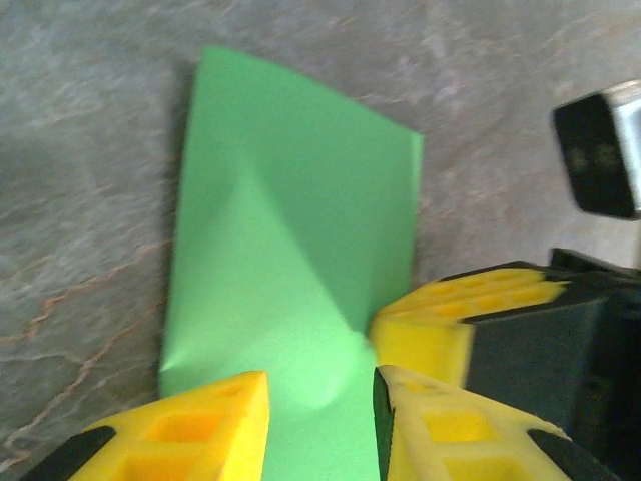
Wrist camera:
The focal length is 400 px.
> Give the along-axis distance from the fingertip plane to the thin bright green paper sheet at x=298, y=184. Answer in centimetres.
4.5 cm ahead.
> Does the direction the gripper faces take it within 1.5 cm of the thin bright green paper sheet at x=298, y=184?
No
